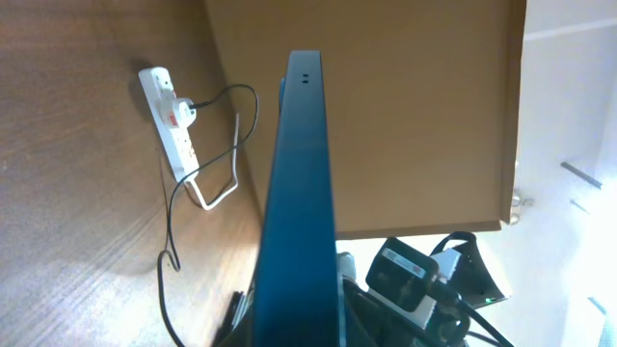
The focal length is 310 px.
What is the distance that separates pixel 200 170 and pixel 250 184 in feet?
1.05

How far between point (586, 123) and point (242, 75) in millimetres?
2562

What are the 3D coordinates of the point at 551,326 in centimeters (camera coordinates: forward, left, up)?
(289.9, -227.2, -142.1)

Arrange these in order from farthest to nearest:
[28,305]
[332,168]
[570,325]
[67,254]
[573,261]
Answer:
[570,325], [573,261], [332,168], [67,254], [28,305]

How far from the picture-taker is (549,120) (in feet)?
7.38

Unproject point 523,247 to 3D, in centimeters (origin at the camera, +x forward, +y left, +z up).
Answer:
(263.8, -181.8, -61.9)

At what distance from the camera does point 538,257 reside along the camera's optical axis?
8.724 ft

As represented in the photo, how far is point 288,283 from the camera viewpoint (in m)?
0.06

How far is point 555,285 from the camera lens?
273.4 centimetres

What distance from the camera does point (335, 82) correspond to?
35.08 inches

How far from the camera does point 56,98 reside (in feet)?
1.18

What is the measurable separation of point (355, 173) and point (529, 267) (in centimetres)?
259.7

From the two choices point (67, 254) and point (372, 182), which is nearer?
point (67, 254)

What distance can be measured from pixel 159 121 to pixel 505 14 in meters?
0.86

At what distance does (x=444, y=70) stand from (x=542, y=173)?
2.13m

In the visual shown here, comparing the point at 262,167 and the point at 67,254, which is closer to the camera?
the point at 67,254

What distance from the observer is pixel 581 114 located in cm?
221.1

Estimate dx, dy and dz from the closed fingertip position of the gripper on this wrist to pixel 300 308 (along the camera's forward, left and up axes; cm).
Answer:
(-3.6, 0.1, 0.8)

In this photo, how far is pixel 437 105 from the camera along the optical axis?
34.99 inches

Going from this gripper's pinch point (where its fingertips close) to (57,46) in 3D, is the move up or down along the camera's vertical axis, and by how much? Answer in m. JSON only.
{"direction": "up", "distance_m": 0.187}

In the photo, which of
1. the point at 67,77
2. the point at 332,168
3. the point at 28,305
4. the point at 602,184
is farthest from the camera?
the point at 602,184

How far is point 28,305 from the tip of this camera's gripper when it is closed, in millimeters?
354

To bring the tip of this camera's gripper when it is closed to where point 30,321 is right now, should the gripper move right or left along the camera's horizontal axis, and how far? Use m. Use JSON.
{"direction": "left", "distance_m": 0.270}

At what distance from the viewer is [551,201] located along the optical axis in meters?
2.47

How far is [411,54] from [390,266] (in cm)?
76.7

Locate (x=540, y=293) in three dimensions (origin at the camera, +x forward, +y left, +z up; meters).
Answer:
(2.783, -2.077, -1.070)
